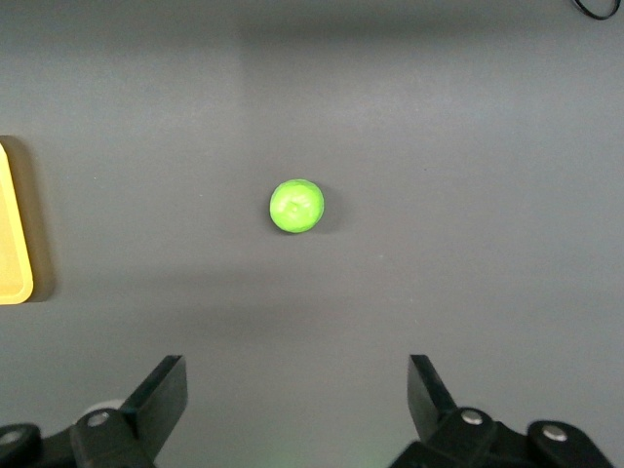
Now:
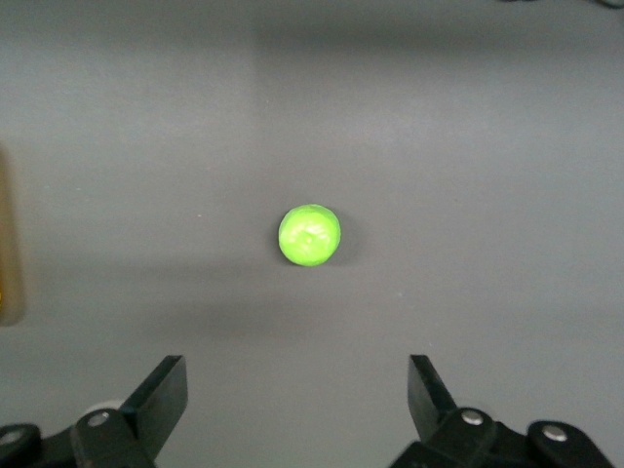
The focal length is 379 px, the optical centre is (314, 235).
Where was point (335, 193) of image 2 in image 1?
[318, 169]
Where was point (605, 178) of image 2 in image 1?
[558, 143]
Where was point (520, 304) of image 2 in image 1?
[489, 260]
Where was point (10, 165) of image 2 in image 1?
[35, 160]
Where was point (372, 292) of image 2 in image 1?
[356, 256]
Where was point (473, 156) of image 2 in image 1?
[438, 129]
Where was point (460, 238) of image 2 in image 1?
[432, 203]
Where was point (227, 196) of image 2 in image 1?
[224, 176]
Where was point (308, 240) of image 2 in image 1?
[294, 209]
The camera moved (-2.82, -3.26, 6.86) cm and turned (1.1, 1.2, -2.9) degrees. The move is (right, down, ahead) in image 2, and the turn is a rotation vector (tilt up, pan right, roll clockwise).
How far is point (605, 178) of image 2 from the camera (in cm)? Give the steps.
Match in image 1: (558, 143)
Lens distortion: small
With the camera's turn undone = (558, 143) rotated by (-1.1, -1.2, 2.9) degrees = (550, 164)
Parallax in x = 550 - 605 = -55 px
Pixels from centre = 550 - 314 = 236 px
Depth = (focal length · move right - pixels from centre · move ahead) / parallax = (379 · (-2.82) - 236 · 6.86) / (-55) = (-1068.78 - 1618.96) / (-55) = -2687.74 / (-55) = 48.9 cm
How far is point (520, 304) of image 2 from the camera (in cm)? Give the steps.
Match in image 1: (489, 260)
Lens distortion: small
With the camera's turn undone = (489, 260) rotated by (-1.1, -1.2, 2.9) degrees = (478, 276)
Parallax in x = 478 - 520 = -42 px
Pixels from centre = 478 - 314 = 164 px
Depth = (focal length · move right - pixels from centre · move ahead) / parallax = (379 · (-2.82) - 164 · 6.86) / (-42) = (-1068.78 - 1125.04) / (-42) = -2193.82 / (-42) = 52.2 cm
